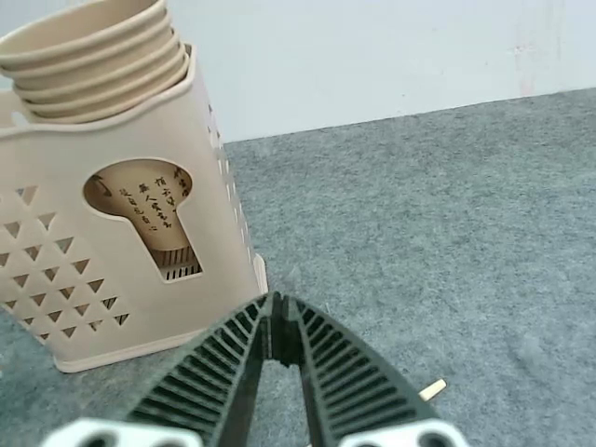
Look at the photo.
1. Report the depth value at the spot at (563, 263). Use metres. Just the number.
0.272
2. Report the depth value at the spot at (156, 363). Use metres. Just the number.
0.260
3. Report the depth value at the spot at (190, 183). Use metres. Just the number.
0.201
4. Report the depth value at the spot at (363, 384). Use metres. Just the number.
0.090
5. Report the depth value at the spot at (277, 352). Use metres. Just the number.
0.122
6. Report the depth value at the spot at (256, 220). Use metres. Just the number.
0.356
